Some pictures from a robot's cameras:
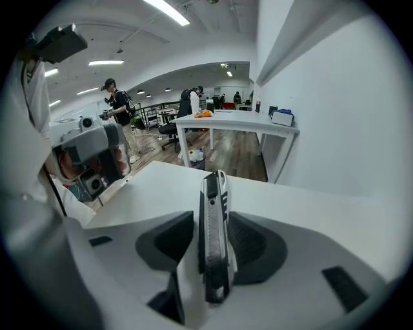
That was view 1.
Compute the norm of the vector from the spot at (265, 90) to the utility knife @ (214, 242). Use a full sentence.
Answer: The direct distance between the spot at (265, 90) and the utility knife @ (214, 242) works out to 2.4m.
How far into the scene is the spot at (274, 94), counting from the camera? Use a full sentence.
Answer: The spot at (274, 94) sits 1.0m from the camera.
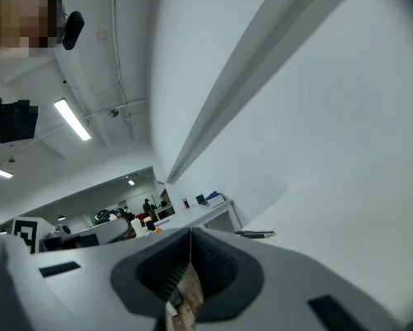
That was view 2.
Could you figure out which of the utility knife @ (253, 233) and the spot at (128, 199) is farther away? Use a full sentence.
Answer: For the utility knife @ (253, 233) versus the spot at (128, 199), the deeper object is the spot at (128, 199).
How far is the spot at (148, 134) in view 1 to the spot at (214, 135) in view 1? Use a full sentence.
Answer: The actual distance between the spot at (148, 134) in view 1 and the spot at (214, 135) in view 1 is close to 2.5m.
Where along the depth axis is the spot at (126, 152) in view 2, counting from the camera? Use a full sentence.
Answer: The distance from the camera to the spot at (126, 152) in view 2 is 3.3m.
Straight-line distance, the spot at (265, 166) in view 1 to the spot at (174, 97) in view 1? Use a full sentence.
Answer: In the real scene, the spot at (265, 166) in view 1 and the spot at (174, 97) in view 1 are separated by 5.6m, point to point.
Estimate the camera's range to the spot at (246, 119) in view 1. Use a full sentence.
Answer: The spot at (246, 119) in view 1 has a depth from the camera of 0.7m.
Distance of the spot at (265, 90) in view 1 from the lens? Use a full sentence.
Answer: The distance between the lens and the spot at (265, 90) in view 1 is 1.5m.
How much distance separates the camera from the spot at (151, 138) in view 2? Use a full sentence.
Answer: The spot at (151, 138) in view 2 is at a depth of 3.1m.
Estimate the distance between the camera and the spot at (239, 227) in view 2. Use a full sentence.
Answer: The distance between the lens and the spot at (239, 227) in view 2 is 1.1m.
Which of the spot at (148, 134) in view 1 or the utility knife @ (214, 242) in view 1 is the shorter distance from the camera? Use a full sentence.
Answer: For the spot at (148, 134) in view 1 versus the utility knife @ (214, 242) in view 1, closer to the camera is the utility knife @ (214, 242) in view 1.
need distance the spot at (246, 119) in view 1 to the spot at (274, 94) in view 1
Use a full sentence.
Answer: distance from the spot at (246, 119) in view 1 to the spot at (274, 94) in view 1 is roughly 0.9m
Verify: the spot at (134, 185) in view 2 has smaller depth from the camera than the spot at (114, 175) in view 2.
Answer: No.
